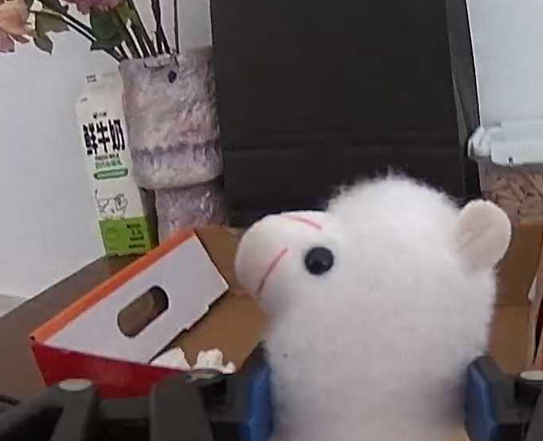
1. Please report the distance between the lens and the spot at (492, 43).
~21.6 in
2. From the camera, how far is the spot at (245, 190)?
~24.1 in
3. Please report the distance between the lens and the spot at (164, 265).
~20.0 in
